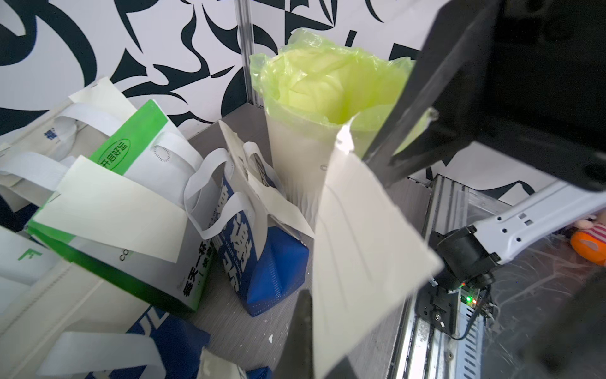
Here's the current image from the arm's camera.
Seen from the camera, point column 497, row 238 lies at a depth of 33.1 centimeters.
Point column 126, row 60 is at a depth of 46.9 centimeters.
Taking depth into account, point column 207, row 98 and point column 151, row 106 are 44.6 centimeters apart.
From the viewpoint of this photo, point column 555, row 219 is 29.4 centimeters away.
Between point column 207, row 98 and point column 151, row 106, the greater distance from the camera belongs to point column 207, row 98.
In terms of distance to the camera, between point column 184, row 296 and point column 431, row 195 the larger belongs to point column 431, row 195.
